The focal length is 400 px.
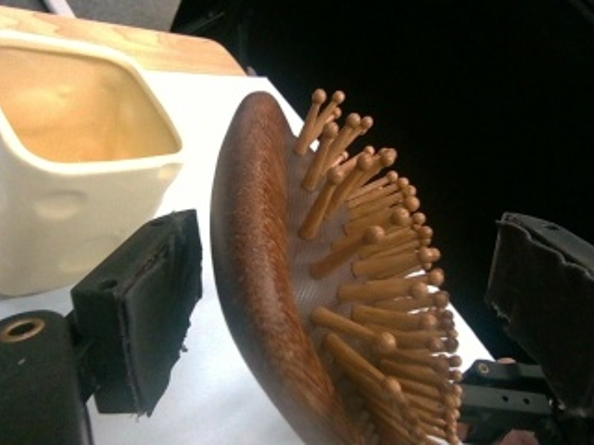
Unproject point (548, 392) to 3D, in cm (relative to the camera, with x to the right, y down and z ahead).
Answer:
(12.0, 8.1, 18.7)

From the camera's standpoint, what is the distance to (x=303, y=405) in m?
0.07

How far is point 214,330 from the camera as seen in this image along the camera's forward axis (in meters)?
0.28

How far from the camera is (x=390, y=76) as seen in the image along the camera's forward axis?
1151mm

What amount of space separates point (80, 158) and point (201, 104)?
0.19m

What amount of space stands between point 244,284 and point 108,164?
12.2 centimetres

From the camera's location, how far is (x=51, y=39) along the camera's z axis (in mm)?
194

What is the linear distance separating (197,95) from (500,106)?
2.765 feet

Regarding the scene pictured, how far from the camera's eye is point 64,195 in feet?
0.54

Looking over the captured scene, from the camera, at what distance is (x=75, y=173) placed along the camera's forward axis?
0.16 metres

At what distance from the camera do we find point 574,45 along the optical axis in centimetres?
85.9

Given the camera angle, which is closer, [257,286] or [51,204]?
[257,286]

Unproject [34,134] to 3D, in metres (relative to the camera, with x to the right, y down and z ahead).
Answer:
(-0.145, -0.049, 0.226)

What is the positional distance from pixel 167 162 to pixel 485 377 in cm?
18.3

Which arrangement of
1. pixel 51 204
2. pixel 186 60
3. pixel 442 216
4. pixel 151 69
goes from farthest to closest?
pixel 442 216, pixel 186 60, pixel 151 69, pixel 51 204

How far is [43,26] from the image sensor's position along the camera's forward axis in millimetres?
386

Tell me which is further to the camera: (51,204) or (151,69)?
(151,69)

